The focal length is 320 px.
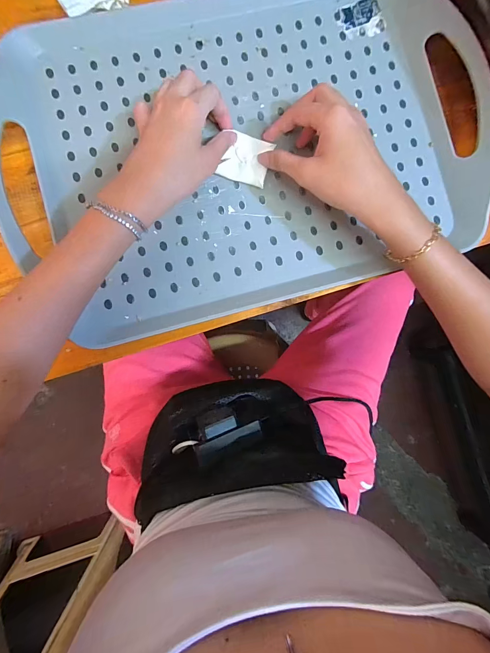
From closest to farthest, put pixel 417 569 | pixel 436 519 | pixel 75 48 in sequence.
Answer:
pixel 417 569 < pixel 75 48 < pixel 436 519

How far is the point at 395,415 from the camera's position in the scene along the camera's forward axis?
1.16 meters

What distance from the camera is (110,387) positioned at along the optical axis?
0.51 meters

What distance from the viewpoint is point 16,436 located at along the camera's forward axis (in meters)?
0.95

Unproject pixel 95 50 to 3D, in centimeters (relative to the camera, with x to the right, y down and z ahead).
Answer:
(-14.5, -26.8, 28.7)

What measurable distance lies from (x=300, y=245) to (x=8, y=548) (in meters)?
1.19

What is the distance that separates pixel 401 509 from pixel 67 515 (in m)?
1.06

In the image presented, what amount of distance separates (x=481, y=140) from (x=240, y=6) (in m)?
0.27

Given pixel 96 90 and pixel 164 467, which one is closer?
pixel 96 90

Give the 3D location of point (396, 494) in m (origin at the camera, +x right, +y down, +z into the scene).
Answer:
(0.494, 0.543, 1.102)

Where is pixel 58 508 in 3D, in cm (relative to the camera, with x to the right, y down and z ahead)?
(-57.1, 55.0, 100.9)

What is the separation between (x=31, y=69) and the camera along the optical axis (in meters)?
0.28

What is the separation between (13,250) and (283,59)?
0.31 meters

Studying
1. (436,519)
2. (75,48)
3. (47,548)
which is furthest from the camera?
(436,519)

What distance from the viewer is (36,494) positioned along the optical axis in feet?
3.24

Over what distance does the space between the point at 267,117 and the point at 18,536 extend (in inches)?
49.84

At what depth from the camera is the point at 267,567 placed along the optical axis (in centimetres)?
21.8

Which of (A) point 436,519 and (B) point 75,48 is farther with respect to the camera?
(A) point 436,519

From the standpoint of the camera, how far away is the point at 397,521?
115.7 cm

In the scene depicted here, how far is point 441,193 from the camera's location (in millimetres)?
319

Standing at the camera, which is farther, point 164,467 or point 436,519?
point 436,519

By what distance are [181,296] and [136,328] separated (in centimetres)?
5.1

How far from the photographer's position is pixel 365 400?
1.700 feet
